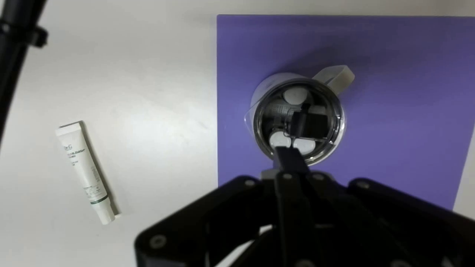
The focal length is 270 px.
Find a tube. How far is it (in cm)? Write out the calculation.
Position in the image: (85, 168)
Opposite edges: (66, 125), (105, 224)
Apparent span = √((105 − 66)² + (224 − 125)²) = 106 px
Physical span ≈ 14.3 cm
Distance from the camera = focal length × physical span / apparent span = 270 × 14.3 / 106 = 36.4 cm
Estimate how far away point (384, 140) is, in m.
0.35
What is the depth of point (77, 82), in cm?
34.2
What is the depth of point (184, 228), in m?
0.09
